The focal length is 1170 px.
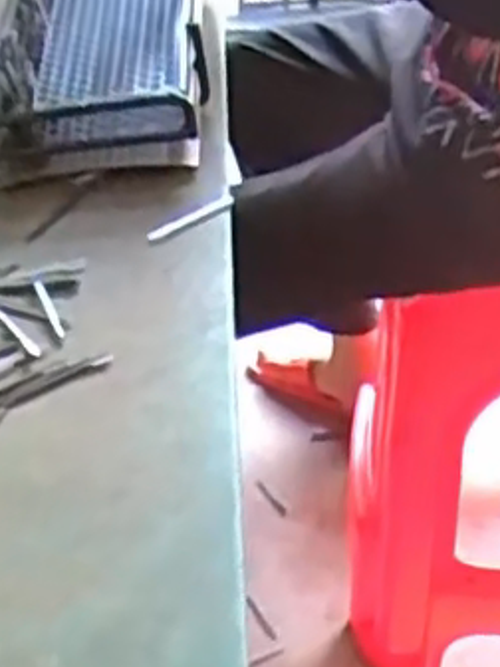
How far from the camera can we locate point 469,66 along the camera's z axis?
0.903 metres

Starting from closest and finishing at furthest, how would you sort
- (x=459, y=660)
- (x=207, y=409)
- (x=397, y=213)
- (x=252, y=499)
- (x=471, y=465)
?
1. (x=207, y=409)
2. (x=397, y=213)
3. (x=459, y=660)
4. (x=252, y=499)
5. (x=471, y=465)

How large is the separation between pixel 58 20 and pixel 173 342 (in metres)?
0.339

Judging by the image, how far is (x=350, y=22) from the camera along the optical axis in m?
1.240

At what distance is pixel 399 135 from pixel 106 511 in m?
0.472

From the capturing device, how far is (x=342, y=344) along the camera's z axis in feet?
4.901

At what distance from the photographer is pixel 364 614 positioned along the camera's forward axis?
1.237 metres

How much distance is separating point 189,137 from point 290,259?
20.3cm

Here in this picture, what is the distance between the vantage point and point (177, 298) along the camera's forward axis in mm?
728

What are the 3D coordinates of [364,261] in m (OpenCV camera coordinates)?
(0.095, -0.060, 0.979)

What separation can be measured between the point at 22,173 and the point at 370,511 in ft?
1.732

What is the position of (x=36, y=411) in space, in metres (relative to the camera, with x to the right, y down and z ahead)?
(-0.117, 0.043, 0.643)

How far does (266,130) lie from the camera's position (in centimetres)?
126.1

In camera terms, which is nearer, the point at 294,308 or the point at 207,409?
the point at 207,409

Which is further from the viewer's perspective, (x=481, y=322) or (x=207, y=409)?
(x=481, y=322)

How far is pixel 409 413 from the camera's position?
3.477ft

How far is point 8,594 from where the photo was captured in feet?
1.748

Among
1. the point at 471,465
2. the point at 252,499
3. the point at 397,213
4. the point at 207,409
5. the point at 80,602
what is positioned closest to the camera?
the point at 80,602

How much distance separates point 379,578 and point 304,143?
1.537 ft

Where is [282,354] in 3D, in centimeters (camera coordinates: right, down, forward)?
(4.4, 2.9, 156.1)

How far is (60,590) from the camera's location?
53.4 cm

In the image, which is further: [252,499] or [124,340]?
[252,499]

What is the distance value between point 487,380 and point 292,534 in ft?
1.492
